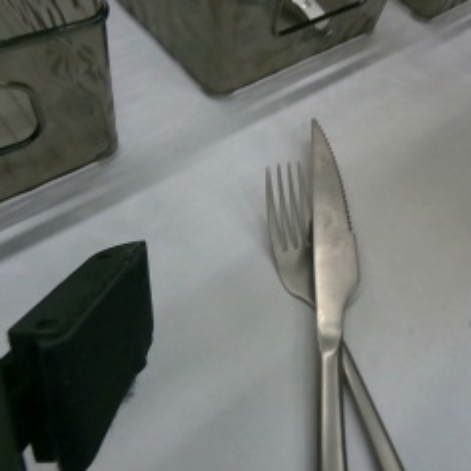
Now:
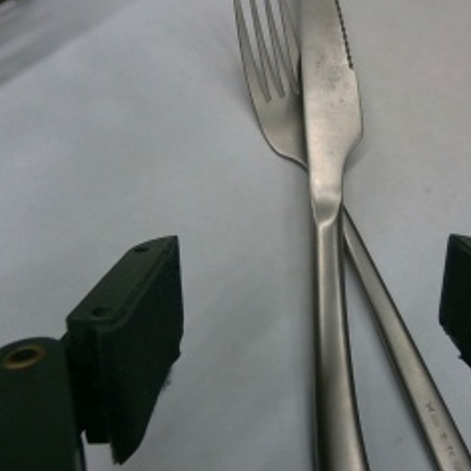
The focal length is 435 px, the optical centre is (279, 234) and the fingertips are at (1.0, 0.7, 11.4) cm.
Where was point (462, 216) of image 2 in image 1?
[439, 353]
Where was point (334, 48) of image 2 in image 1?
[338, 215]
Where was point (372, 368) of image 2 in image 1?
out of view
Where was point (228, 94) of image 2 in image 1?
[254, 244]
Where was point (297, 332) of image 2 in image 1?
[301, 450]
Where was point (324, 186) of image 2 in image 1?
[327, 323]
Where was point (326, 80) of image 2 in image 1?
[331, 239]
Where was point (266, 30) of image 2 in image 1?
[287, 198]
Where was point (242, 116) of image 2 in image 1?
[264, 261]
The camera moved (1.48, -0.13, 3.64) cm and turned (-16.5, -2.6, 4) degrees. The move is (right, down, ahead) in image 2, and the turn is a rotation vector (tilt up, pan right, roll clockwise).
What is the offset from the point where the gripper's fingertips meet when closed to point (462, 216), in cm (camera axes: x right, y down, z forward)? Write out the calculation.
In image 1: (439, 353)
Lens distortion: small
With the camera's turn undone = (439, 353) rotated by (16.5, 2.6, -4) degrees = (460, 214)
Parallax in x = 460 - 462 = -2 px, too small to triangulate
Depth ~ 16.7 cm
Right of the camera = (x - centre x) * depth / focal length = (462 - 279) * 16.7 / 435 = 7.0 cm
Down from the camera = (y - centre y) * depth / focal length = (216 - 234) * 16.7 / 435 = -0.7 cm
From the fingertips = (right, down, depth) - fingertips = (7.0, -0.7, 16.7) - (1.0, 0.7, 11.4) = (6.0, -1.4, 5.3) cm
Would closing now pinch that exact spot? no
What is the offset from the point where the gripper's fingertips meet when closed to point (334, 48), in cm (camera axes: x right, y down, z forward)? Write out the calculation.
In image 1: (338, 215)
Lens distortion: small
With the camera's turn undone = (338, 215) rotated by (16.5, 2.6, -4) degrees = (356, 78)
Parallax in y = 78 - 48 = 30 px
Pixels from centre = 78 - 234 = -156 px
Depth = (focal length * move down - pixels from centre * move ahead) / parallax = (435 * (-0.13) - (-156) * 3.64) / 30 = (-56.55 - (-567.84)) / 30 = 511.29 / 30 = 17.0 cm
Right of the camera = (x - centre x) * depth / focal length = (334 - 279) * 17.0 / 435 = 2.1 cm
Down from the camera = (y - centre y) * depth / focal length = (48 - 234) * 17.0 / 435 = -7.3 cm
From the fingertips = (right, down, depth) - fingertips = (2.1, -7.3, 17.0) - (1.0, 0.7, 11.4) = (1.1, -8.0, 5.6) cm
Would closing now pinch that exact spot? no
